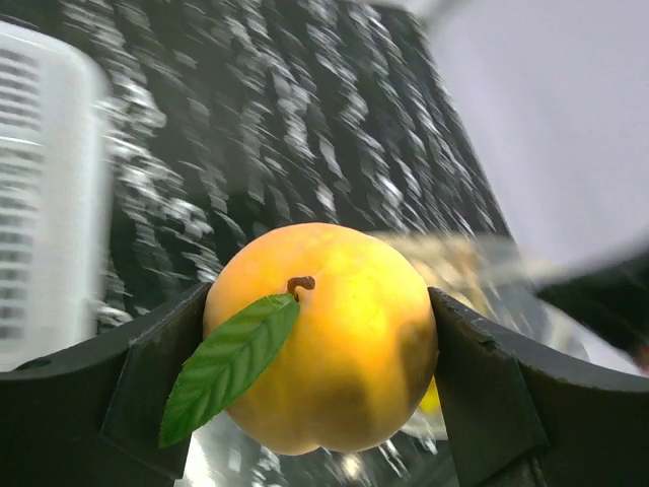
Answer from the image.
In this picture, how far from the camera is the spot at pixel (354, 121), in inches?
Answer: The estimated depth of the spot at pixel (354, 121) from the camera is 23.9 in.
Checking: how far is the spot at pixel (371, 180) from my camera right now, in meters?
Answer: The spot at pixel (371, 180) has a depth from the camera of 0.589 m.
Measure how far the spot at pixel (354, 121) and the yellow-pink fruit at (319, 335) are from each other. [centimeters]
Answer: Straight-line distance, the spot at pixel (354, 121) to the yellow-pink fruit at (319, 335): 55.0 cm.
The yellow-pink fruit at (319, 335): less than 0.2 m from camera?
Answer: Yes
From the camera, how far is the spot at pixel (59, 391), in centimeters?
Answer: The camera is separated from the spot at pixel (59, 391) by 6.0 cm.
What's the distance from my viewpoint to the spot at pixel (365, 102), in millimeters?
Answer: Relative to the camera, the spot at pixel (365, 102) sits at a depth of 632 mm.
